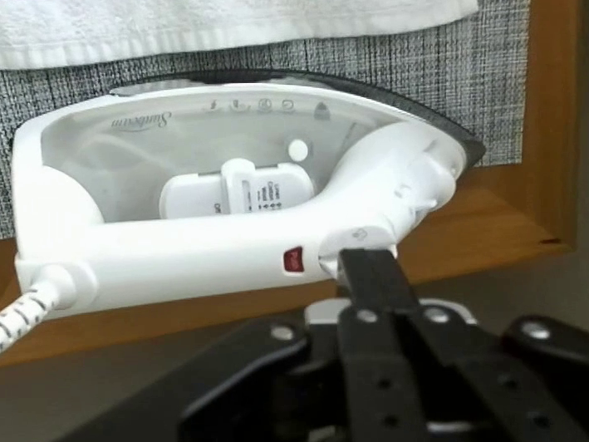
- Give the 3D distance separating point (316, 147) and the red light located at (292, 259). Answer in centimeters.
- About 8.4 cm
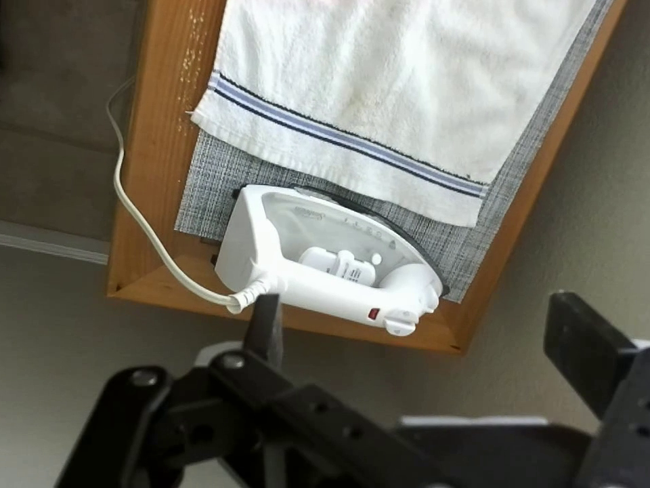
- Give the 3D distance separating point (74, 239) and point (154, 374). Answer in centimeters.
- About 116.1 cm
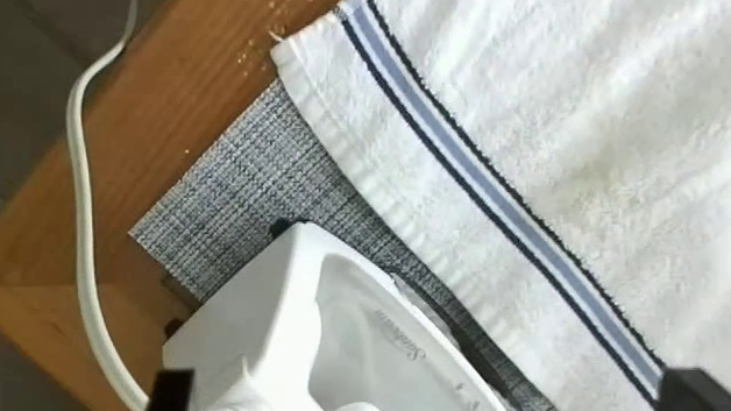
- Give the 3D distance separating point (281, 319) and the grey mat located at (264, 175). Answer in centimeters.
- About 10.5 cm
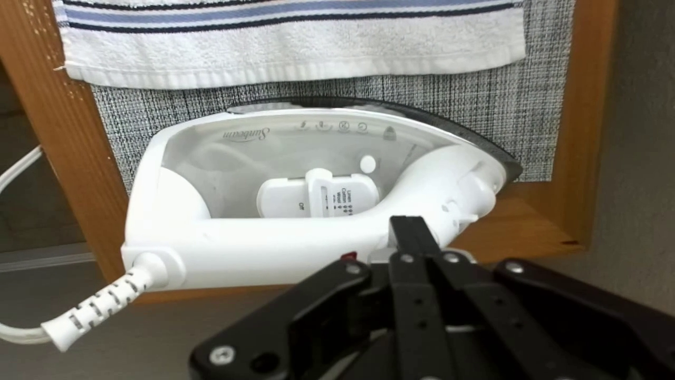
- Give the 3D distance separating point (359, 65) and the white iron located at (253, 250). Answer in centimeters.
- About 14.7 cm
